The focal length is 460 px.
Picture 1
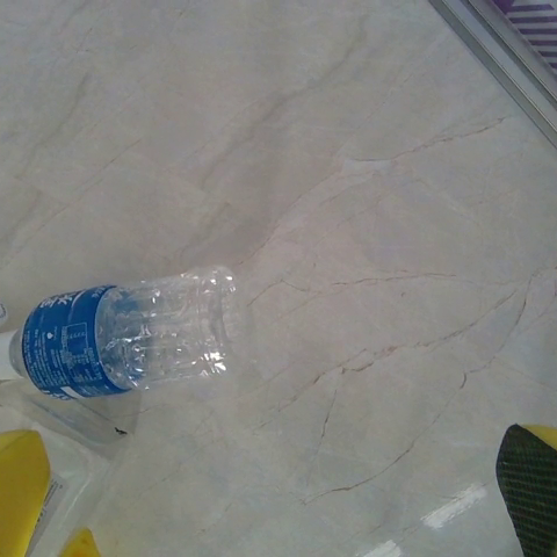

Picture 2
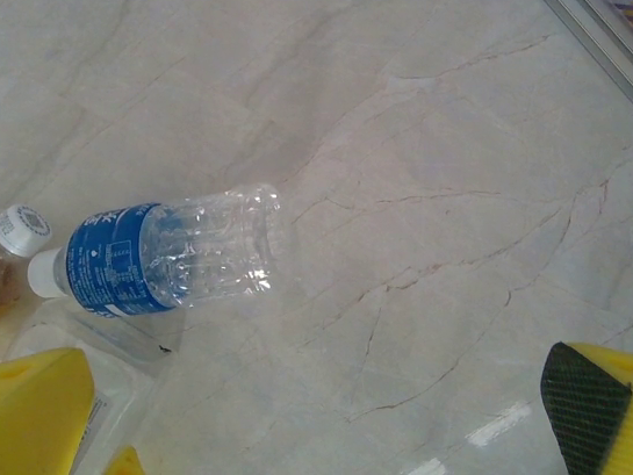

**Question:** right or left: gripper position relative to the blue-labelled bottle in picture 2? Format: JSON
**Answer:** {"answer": "right"}

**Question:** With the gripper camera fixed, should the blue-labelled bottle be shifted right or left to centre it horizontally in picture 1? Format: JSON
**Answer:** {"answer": "right"}

